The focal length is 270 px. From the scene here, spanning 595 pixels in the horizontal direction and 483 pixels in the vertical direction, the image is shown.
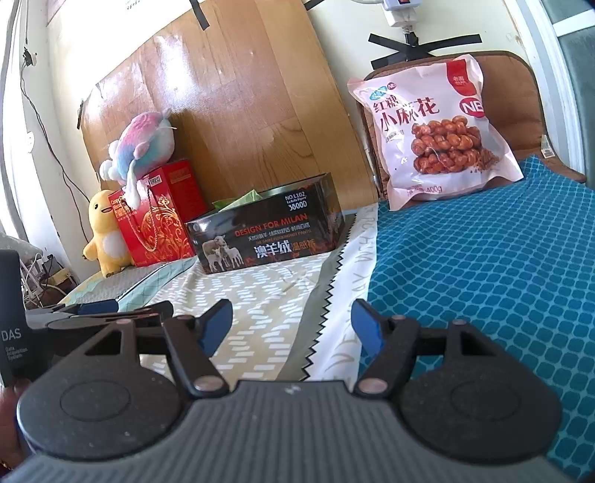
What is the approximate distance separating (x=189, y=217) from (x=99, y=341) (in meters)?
0.51

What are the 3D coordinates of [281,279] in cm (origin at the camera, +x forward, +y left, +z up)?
(29.5, 0.9, -4.5)

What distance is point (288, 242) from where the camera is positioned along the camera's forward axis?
0.34m

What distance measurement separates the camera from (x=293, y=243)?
34.1 cm

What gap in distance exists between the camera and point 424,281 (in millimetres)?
198

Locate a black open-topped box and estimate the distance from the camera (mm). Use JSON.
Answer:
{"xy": [268, 230], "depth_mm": 345}

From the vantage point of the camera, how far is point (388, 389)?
53mm

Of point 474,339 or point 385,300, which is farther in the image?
point 385,300

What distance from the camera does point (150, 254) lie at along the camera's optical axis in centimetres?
57.8

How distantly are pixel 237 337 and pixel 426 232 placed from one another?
21.4 cm

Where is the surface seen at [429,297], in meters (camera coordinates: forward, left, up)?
(0.179, -0.102, -0.044)

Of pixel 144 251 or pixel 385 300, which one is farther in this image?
pixel 144 251

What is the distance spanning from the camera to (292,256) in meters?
0.35

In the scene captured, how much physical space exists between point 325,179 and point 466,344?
1.020 feet

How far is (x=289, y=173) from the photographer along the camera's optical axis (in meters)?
0.54

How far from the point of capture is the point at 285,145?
0.51 meters

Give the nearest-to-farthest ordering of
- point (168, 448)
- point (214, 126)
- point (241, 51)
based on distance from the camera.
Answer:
point (168, 448)
point (241, 51)
point (214, 126)

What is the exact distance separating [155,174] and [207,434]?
0.55 meters

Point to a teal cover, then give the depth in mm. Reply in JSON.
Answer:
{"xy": [483, 278], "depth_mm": 168}
